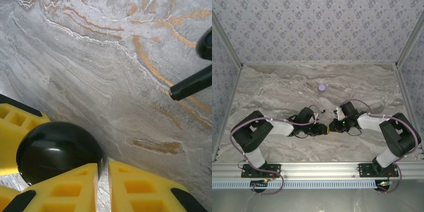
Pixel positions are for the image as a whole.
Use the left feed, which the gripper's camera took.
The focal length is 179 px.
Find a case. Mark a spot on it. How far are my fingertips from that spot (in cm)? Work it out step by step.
Where the fingertips would meet: at (102, 170), depth ≈ 9.3 cm
Case: at (56, 150), depth ≈ 8.9 cm
Ahead = object depth - fingertip depth = 8.9 - 9.3 = -0.4 cm
Right of the fingertips ≈ -2.3 cm
Down from the fingertips ≈ -1.1 cm
Total distance = sqrt(ahead^2 + right^2 + down^2) = sqrt((-0.4)^2 + (-2.3)^2 + (-1.1)^2) = 2.6 cm
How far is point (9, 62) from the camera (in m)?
0.159
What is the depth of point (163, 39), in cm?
7.0
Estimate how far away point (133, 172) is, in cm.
7.6
